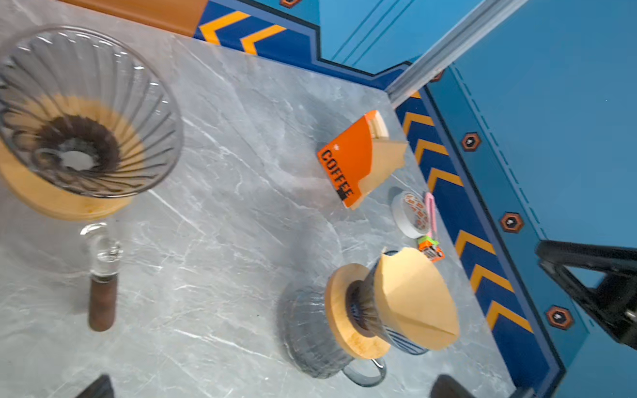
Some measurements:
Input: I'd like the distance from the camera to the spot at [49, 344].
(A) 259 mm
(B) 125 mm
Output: A
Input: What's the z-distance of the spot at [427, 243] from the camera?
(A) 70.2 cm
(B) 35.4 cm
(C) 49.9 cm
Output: A
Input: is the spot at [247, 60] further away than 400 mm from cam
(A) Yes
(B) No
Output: A
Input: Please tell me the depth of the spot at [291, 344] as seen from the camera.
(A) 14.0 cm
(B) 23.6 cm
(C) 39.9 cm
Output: C
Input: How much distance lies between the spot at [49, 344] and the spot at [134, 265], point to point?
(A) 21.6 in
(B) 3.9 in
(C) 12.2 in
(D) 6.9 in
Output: B
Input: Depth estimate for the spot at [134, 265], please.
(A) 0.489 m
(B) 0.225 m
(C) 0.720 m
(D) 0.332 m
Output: D
